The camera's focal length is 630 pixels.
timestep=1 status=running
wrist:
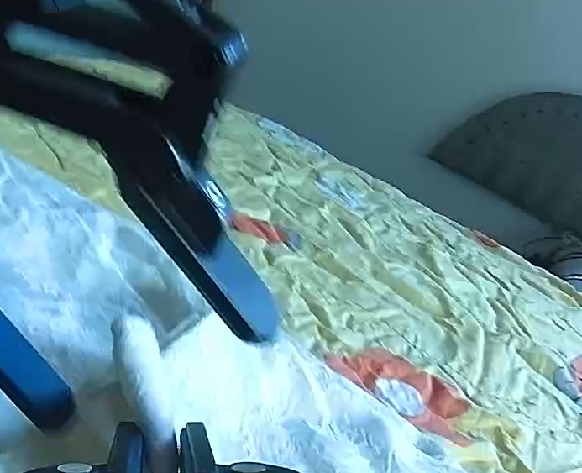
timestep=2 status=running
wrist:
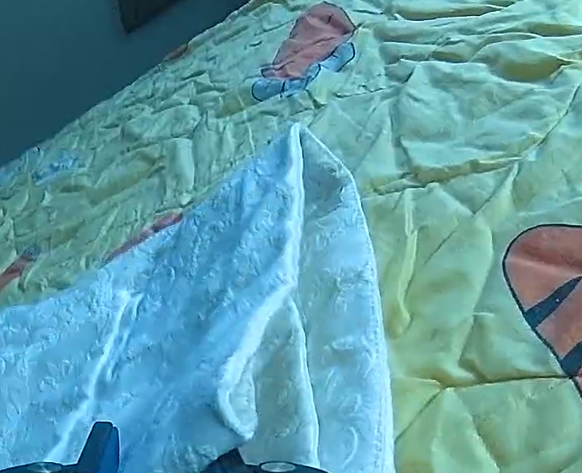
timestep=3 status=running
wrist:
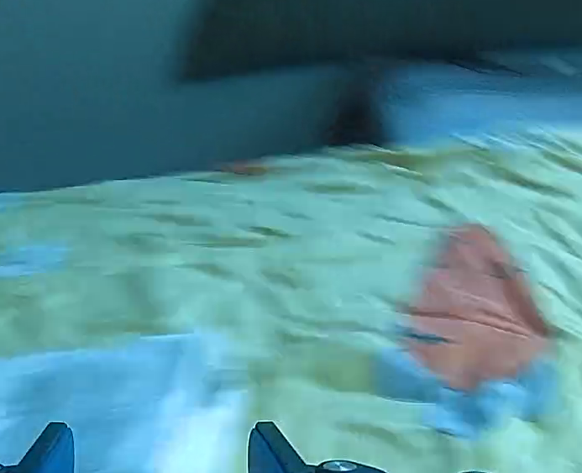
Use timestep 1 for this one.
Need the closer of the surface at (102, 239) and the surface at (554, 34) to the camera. The surface at (102, 239).
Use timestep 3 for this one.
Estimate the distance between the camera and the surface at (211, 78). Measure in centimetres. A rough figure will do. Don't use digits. One hundred thirty-three centimetres.
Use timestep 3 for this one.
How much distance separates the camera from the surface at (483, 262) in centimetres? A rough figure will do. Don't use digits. Forty-one centimetres.
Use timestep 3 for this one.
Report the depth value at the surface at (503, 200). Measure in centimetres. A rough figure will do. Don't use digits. Fifty centimetres.
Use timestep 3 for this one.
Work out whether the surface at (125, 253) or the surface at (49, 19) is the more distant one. The surface at (49, 19).
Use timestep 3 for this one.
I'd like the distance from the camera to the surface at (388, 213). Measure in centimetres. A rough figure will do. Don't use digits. Fifty centimetres.
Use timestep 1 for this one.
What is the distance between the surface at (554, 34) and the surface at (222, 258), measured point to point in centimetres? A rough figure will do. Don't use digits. One hundred fifty-four centimetres.
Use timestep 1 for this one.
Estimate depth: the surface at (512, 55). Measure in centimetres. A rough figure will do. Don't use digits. One hundred forty-eight centimetres.
